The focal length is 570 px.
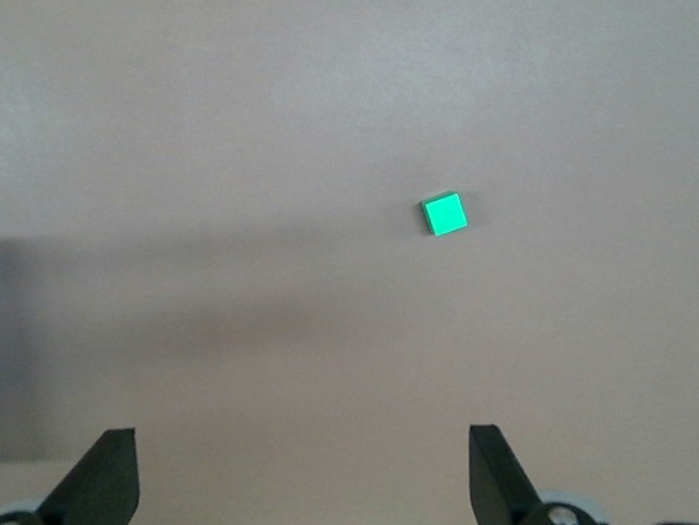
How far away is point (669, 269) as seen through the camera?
63.5cm

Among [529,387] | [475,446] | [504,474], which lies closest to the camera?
[504,474]

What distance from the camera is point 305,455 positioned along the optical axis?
677 mm

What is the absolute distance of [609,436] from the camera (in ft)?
2.229

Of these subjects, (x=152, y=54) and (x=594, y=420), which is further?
(x=594, y=420)

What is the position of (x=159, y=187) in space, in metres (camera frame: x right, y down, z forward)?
(-0.206, -0.082, 0.604)

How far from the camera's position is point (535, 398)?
667 millimetres

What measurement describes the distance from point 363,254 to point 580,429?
0.333 meters

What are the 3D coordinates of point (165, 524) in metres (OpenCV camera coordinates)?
(-0.223, 0.316, 0.694)

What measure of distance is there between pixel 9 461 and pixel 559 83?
2.500 feet

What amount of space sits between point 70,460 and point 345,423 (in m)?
0.330

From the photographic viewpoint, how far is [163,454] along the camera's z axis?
67.4cm

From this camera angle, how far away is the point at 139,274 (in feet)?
2.052

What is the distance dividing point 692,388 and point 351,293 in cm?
41.5

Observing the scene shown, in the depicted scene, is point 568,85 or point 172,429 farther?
point 172,429

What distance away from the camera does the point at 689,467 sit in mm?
690

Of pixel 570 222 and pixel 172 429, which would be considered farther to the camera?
pixel 172 429

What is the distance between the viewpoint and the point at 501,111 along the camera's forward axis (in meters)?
0.593

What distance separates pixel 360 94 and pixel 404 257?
18.3 cm

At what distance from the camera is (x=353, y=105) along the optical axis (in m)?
0.589

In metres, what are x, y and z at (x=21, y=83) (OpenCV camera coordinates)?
(-0.347, -0.189, 0.576)

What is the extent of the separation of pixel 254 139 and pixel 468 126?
229mm

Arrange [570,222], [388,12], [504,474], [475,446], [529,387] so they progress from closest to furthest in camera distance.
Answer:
[504,474] → [475,446] → [388,12] → [570,222] → [529,387]
